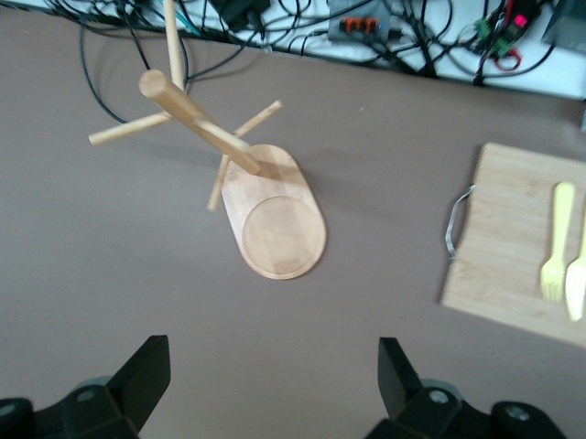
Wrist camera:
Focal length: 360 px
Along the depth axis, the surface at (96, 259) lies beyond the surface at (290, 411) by 80 mm.
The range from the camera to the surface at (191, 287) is 570 mm.
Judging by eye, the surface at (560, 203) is 469 mm from the camera.
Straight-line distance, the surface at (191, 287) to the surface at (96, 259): 182 mm.
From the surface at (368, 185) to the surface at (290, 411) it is 358 mm.
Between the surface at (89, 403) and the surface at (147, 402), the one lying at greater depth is the surface at (147, 402).
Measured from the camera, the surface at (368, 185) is 539 mm away.
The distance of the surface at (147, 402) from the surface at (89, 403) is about 31 mm.
